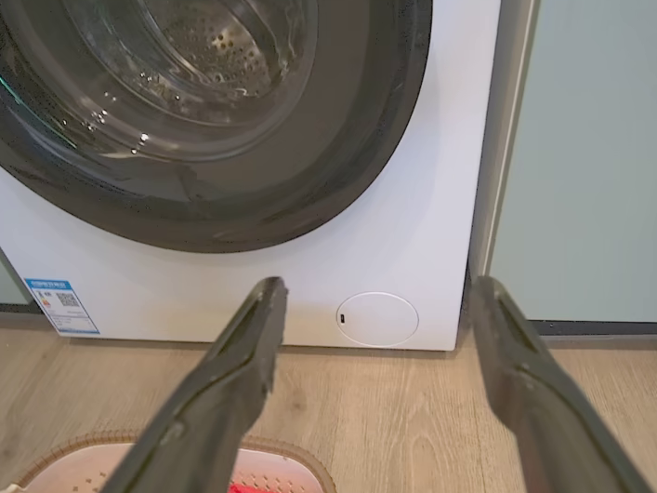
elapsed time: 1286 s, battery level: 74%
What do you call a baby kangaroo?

A joey

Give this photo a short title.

Gripper facing a washing machine

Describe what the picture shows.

Two grey gripper fingers reach over a wood-look floor towards a white front-loading washing machine, with part of a pink basket at the bottom left.

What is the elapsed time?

The elapsed time is 1286 s.

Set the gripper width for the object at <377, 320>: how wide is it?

approximately 0.109 meters

